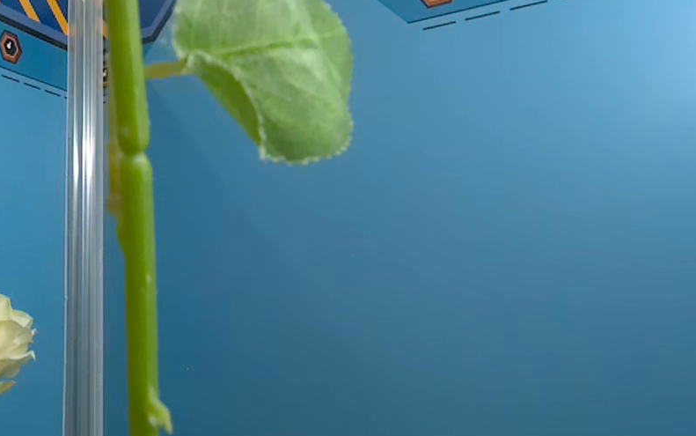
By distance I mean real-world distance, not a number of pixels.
Question: What's the as-the-crow-flies distance from point [625, 391] to point [568, 185]?
Answer: 187 millimeters

Question: What's the as-the-crow-flies distance from point [95, 351] to point [268, 306]?
Answer: 286 millimeters

Question: What's the as-the-crow-flies distance from point [53, 198] to point [36, 191]?
Answer: 39 millimeters

